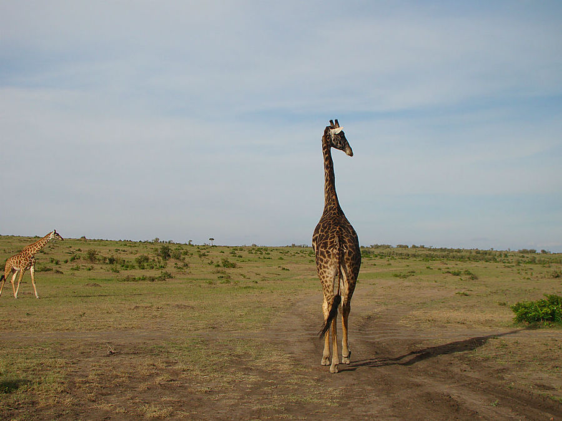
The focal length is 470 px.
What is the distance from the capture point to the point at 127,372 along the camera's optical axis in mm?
8578

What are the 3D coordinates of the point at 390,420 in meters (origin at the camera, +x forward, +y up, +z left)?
(6.32, -2.85, -1.49)

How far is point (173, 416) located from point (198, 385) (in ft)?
4.94

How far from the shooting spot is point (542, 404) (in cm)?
702

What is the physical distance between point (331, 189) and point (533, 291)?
17.1 meters

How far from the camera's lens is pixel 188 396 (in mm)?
7285

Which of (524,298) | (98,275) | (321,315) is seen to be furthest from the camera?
(98,275)

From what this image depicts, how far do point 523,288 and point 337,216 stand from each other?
18877mm

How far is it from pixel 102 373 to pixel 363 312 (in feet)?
37.6

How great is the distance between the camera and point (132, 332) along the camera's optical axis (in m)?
13.0

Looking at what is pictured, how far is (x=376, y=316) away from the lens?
1691 centimetres

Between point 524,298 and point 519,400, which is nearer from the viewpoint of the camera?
point 519,400

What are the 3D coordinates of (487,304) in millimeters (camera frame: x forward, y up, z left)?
(19547, -3931, -8662)

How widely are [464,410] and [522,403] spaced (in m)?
1.08

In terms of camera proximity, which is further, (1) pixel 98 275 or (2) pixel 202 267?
(2) pixel 202 267

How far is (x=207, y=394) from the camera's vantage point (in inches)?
292

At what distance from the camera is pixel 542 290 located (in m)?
23.6

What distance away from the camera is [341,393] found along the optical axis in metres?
7.51

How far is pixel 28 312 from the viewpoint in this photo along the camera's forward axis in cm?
1591

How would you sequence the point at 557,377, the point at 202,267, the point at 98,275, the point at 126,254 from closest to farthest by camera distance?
the point at 557,377
the point at 98,275
the point at 202,267
the point at 126,254

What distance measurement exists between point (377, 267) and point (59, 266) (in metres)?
27.6

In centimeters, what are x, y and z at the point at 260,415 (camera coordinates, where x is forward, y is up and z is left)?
(644, -284, 28)

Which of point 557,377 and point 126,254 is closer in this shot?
point 557,377
